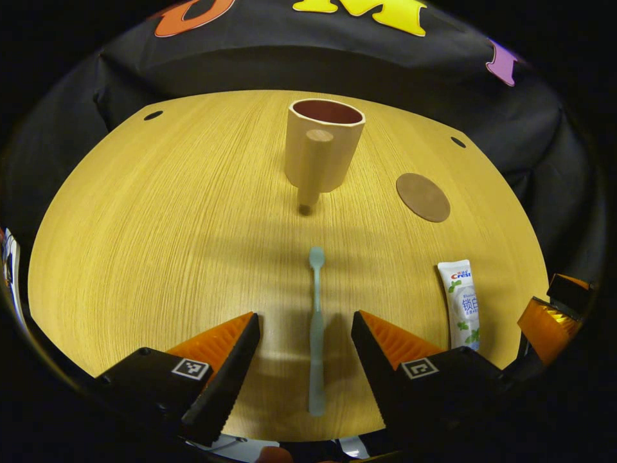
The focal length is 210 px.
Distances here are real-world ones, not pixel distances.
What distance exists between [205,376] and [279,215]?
0.549 ft

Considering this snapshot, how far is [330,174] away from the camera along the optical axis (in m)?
0.203

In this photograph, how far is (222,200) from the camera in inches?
7.94

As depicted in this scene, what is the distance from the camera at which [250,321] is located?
12.6 cm

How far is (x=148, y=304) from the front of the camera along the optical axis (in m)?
0.133

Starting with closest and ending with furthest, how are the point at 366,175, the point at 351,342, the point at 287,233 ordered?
the point at 351,342 < the point at 287,233 < the point at 366,175

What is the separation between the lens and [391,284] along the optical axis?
17.4 centimetres

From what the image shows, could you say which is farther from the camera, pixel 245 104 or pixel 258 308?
pixel 245 104

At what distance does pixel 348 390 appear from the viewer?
118 millimetres

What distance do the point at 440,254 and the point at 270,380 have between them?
0.220 metres

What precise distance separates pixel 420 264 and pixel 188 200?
0.851 feet

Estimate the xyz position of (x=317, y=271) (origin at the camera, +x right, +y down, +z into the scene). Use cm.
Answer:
(0.8, 3.8, 17.0)

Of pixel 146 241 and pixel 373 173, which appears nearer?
pixel 146 241

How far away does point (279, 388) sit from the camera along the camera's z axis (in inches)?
4.52

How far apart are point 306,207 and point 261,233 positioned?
0.056 meters

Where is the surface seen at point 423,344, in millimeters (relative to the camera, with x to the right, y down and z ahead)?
(67, 74, 89)

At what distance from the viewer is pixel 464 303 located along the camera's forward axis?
144mm

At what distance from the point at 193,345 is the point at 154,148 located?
1.091 ft

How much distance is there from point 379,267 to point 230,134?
29.6 centimetres

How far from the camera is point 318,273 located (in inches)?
6.63

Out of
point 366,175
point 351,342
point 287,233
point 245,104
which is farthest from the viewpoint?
point 245,104

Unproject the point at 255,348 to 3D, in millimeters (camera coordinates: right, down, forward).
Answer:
(-38, 95, 122)

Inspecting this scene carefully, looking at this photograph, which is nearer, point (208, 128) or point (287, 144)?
point (287, 144)
